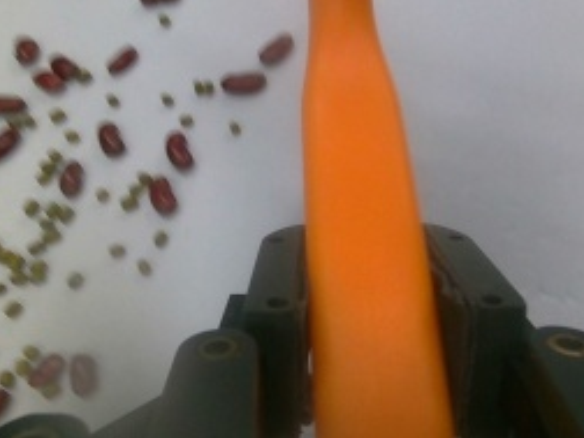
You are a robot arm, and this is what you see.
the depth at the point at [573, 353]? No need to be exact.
6 centimeters
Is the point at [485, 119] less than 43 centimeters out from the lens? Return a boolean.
True
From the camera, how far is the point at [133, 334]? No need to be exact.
16 centimeters
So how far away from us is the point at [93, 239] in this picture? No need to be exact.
18 centimeters
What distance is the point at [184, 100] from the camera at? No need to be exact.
20 centimeters
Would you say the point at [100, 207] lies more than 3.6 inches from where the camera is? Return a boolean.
True
